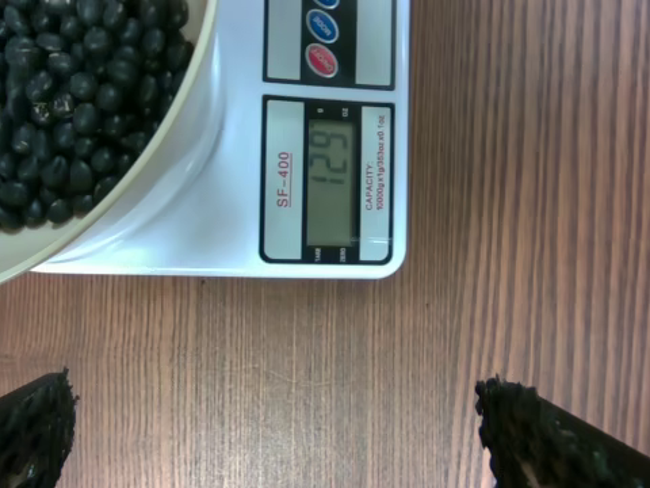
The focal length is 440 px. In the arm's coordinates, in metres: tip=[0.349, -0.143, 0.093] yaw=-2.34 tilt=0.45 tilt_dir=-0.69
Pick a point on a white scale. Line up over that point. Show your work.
White scale: pixel (289, 210)
Where the gripper would land: (294, 318)
Offset right in the image: about -0.002 m
Offset up in the image: about 0.048 m
Image right, in the arm's axes = (cos(yaw), sin(yaw)) = (cos(-2.34), sin(-2.34)) = (-0.696, -0.718)
Image up, in the arm's axes = (-sin(yaw), cos(yaw)) = (0.718, -0.696)
Move = offset right * image right + offset up * image up = -0.002 * (-0.696, -0.718) + 0.048 * (0.718, -0.696) = (0.036, -0.032) m
New position = tip + move = (0.349, -0.143) + (0.036, -0.032) = (0.385, -0.175) m
Length of the move = sqrt(0.036^2 + (-0.032)^2) = 0.048 m
Already lined up (within 0.02 m)? 0.048 >= 0.02, so no
